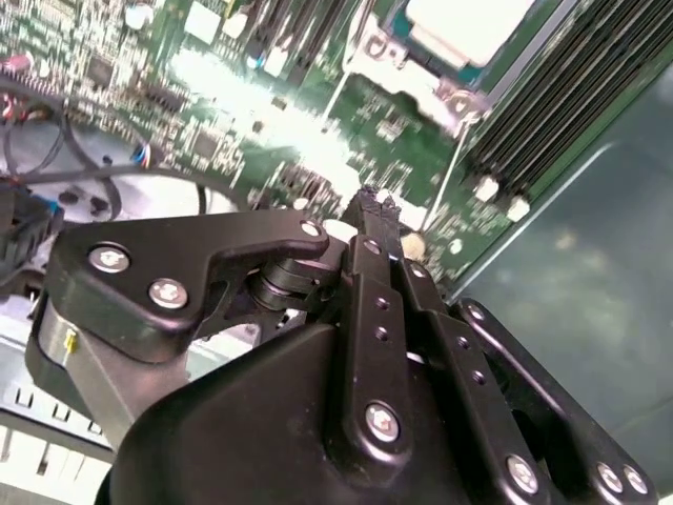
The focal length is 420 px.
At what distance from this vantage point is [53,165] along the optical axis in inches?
8.65

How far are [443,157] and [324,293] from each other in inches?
4.95

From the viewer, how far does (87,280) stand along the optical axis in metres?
0.065

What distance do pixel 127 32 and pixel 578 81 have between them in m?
0.207

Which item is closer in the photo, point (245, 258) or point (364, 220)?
point (245, 258)

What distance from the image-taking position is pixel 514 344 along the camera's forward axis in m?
0.112

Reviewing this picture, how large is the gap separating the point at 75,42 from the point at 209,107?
0.067 m

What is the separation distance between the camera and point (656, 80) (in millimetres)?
185

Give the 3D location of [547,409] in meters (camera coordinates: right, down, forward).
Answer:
(0.049, 0.037, 0.095)

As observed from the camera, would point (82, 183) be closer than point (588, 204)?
No

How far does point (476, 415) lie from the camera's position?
0.240 ft

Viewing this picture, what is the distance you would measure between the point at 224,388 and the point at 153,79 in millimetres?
186

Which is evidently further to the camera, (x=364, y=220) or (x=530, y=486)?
(x=364, y=220)

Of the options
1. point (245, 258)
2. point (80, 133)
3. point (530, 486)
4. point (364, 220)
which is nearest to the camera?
point (530, 486)

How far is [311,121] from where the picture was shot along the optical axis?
20.6 centimetres

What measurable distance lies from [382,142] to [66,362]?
0.171 metres

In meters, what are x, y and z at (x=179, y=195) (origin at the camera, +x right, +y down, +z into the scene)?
(-0.092, -0.033, 0.248)

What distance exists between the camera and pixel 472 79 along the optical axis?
0.185 meters

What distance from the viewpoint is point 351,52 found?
0.186m

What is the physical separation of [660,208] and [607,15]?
0.087 metres

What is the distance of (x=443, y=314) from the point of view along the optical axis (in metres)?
0.102

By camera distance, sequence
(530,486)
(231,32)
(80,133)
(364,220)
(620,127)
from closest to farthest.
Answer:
(530,486), (364,220), (231,32), (620,127), (80,133)

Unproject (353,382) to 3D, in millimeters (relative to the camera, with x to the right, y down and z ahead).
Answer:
(3, 21, 67)
